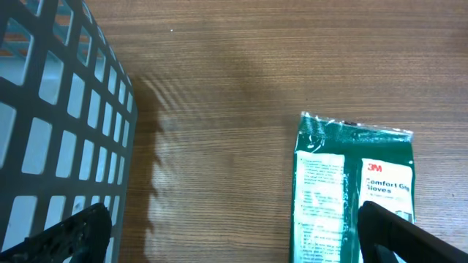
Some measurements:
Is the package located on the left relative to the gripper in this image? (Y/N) N
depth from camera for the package 260 millimetres or so.
